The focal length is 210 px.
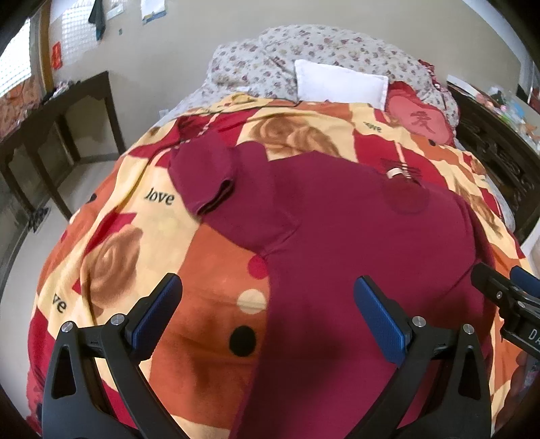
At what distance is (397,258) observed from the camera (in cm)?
21.9

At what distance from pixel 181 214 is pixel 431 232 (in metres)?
0.346

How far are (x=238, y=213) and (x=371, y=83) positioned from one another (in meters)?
0.832

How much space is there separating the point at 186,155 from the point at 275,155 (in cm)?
14.5

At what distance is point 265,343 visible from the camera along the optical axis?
0.574 feet

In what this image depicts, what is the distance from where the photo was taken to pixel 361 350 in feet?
0.539

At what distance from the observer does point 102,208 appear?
0.259 m

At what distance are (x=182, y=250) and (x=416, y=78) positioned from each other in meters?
1.163

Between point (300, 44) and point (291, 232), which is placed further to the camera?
point (300, 44)

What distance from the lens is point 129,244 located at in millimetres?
219

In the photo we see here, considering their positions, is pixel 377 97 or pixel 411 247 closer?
pixel 411 247

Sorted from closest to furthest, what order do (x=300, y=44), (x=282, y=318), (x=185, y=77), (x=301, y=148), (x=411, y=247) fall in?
1. (x=282, y=318)
2. (x=411, y=247)
3. (x=301, y=148)
4. (x=300, y=44)
5. (x=185, y=77)

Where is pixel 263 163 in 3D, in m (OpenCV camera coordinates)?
(-0.004, -0.073, 0.260)

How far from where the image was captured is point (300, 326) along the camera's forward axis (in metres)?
0.185

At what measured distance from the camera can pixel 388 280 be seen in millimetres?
211

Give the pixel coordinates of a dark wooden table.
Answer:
[57, 114]

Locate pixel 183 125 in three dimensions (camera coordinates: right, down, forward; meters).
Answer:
(-0.208, -0.239, 0.451)

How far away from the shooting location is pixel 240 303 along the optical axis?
206 mm
